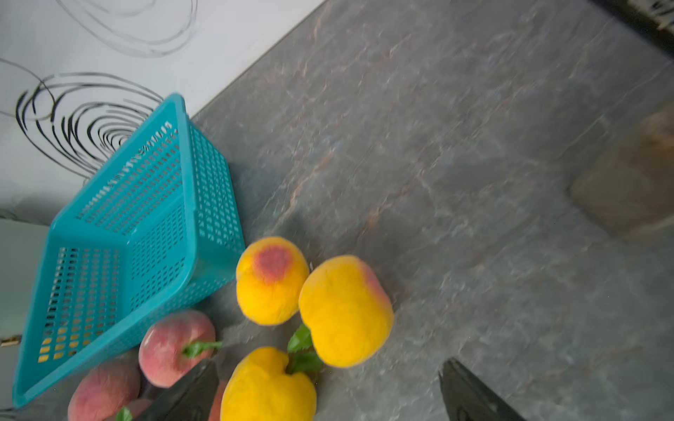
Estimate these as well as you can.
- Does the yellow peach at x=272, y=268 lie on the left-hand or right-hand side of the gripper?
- left
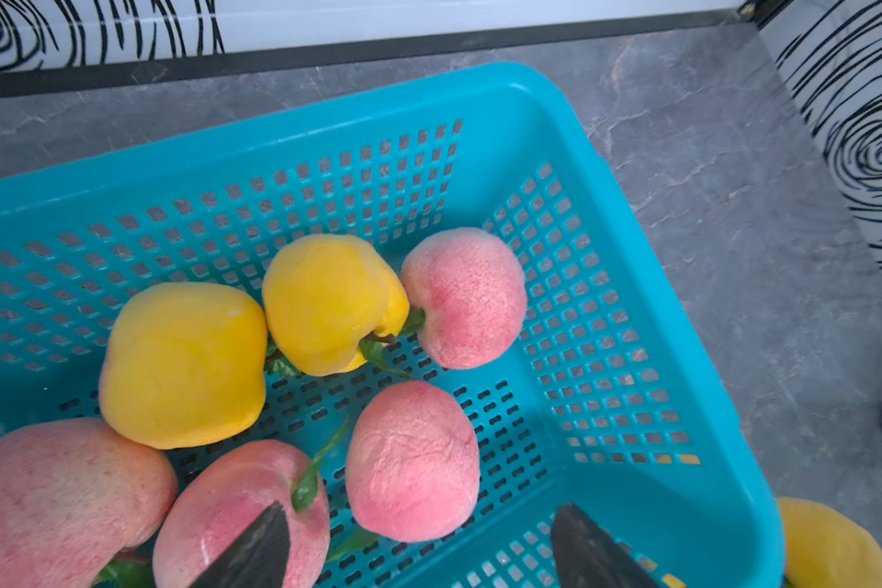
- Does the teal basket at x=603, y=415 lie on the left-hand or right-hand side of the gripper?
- right
